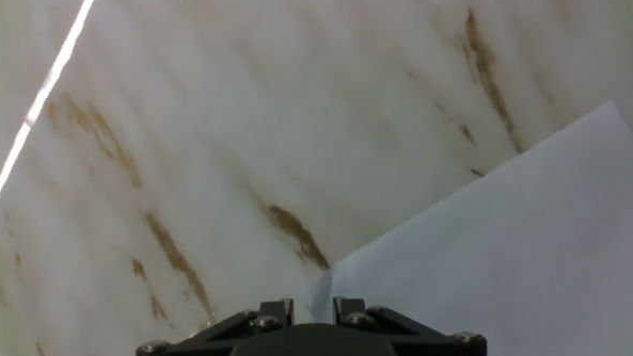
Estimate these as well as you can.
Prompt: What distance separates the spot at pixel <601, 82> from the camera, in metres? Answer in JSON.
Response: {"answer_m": 0.266}

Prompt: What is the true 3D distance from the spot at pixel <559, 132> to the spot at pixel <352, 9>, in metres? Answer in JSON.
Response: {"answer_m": 0.135}

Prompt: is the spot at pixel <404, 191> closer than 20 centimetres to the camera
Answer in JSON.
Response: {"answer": false}

